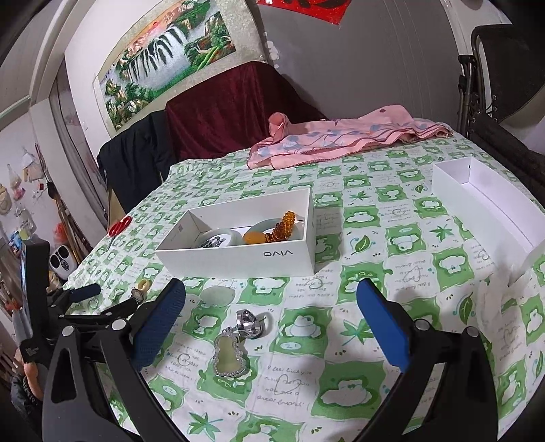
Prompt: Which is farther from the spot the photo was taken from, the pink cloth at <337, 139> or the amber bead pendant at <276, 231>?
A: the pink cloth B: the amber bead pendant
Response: A

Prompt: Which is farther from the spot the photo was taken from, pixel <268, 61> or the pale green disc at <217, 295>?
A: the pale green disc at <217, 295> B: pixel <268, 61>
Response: B

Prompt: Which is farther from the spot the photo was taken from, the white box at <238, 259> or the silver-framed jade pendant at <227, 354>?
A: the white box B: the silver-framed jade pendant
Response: A

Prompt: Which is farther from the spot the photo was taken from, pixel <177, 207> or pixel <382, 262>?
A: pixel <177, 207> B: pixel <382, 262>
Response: A

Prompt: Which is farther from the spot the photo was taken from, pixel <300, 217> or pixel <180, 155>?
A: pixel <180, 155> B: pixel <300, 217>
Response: A

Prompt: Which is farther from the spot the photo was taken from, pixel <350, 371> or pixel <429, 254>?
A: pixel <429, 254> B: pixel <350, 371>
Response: A

